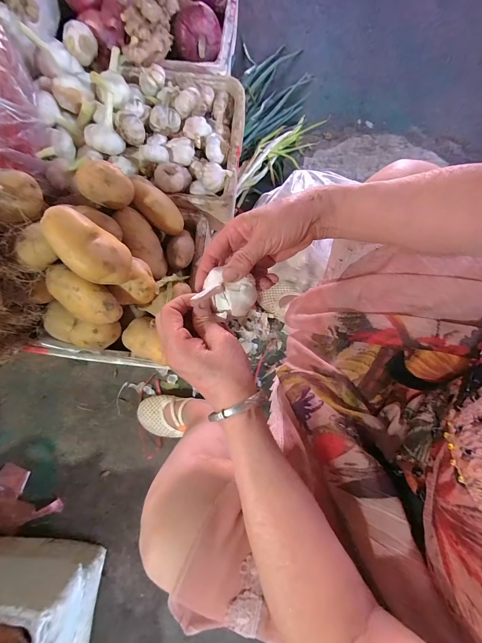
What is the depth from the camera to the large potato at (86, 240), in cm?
39.2
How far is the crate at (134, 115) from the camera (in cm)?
57.0
